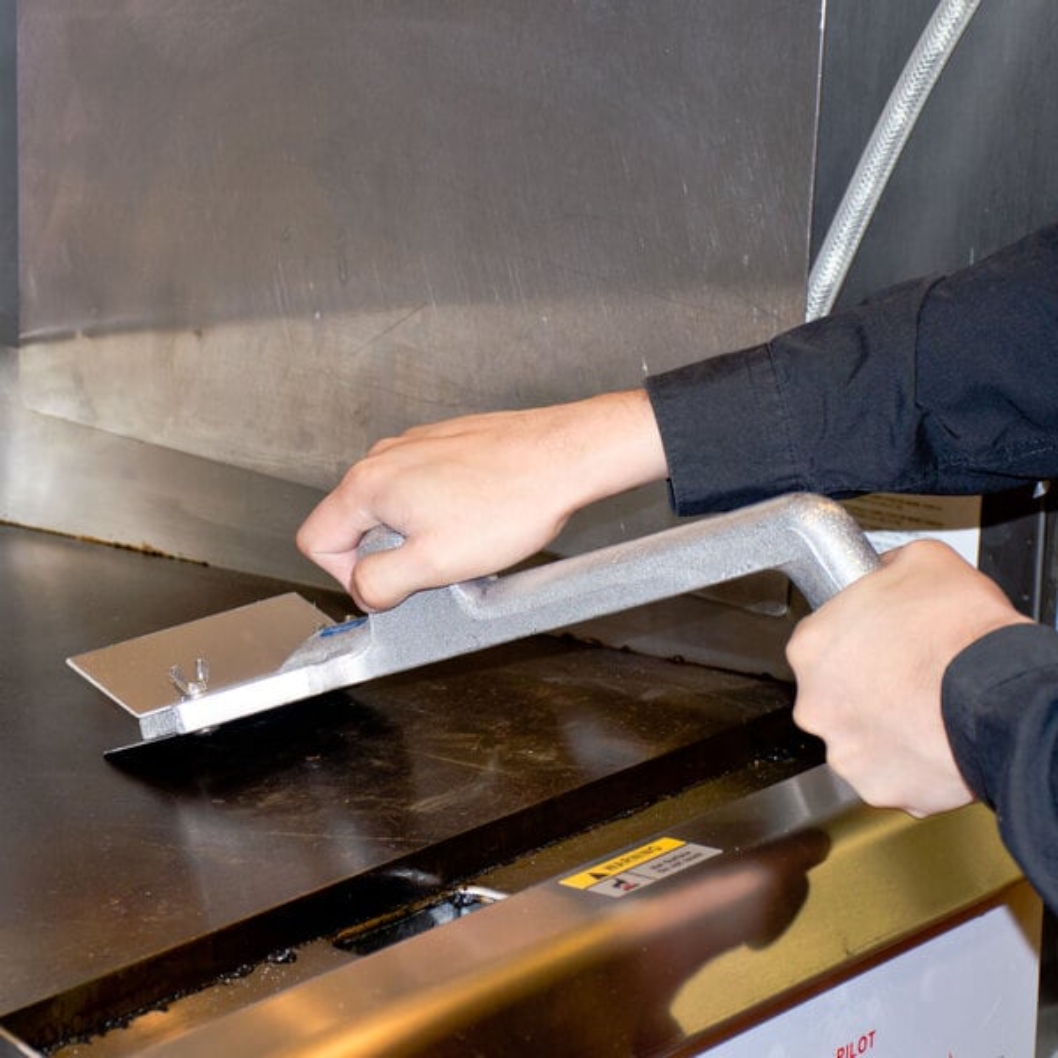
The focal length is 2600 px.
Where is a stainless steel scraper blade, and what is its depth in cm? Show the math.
Position in the image: (200, 653)
Endpoints: (90, 681), (327, 618)
Size in the image = sqrt((327 - 90)^2 + (681 - 618)^2) = 245 px
Actual size ≈ 11.5 cm
Distance from the camera = focal length * actual size / size in the image = 2600 * 11.5 / 245 = 122.0 cm
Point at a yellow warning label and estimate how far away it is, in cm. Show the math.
Position in the image: (621, 863)
Endpoints: (563, 884), (685, 841)
Size in the image = sqrt((685 - 563)^2 + (884 - 841)^2) = 129 px
Actual size ≈ 5.2 cm
Distance from the camera = focal length * actual size / size in the image = 2600 * 5.2 / 129 = 104.8 cm
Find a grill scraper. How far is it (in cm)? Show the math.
Position in the image: (457, 614)
Endpoints: (104, 692), (859, 529)
Size in the image = sqrt((859 - 104)^2 + (692 - 529)^2) = 772 px
Actual size ≈ 31.7 cm
Distance from the camera = focal length * actual size / size in the image = 2600 * 31.7 / 772 = 106.8 cm
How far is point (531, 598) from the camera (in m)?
1.04
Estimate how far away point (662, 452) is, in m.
1.08
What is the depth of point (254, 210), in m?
1.41
